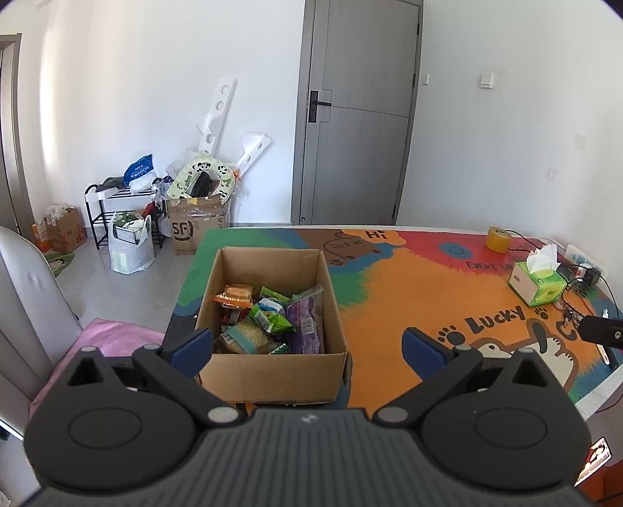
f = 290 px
does the spot at pixel column 193, row 86 exceed 2 ft in distance from the camera Yes
Find the distance between the open cardboard box at column 273, row 374 and the pink cushion at column 104, row 336. Report lengths in feet. Leave out the unit. 2.3
How far from the camera would you say the colourful table mat at column 409, row 304 is, in feet? Leave out the unit. 1.6
What's the 3D distance the spot at pixel column 337, row 246 to the spot at pixel column 308, row 204, in feet? Leave out the unit. 5.1
Which has the larger depth value, the pink cushion at column 104, row 336 or the open cardboard box at column 273, row 374? pink cushion
I'd like the distance from the camera to the spot at pixel column 280, row 109. Report lengths in feet. Leave out the unit. 5.8
Check whether the spot at pixel column 201, row 197 lies at a greater depth than the spot at pixel column 308, row 204. No
Camera distance of the spot at pixel column 361, row 109, in feet? Leave out the unit. 6.0
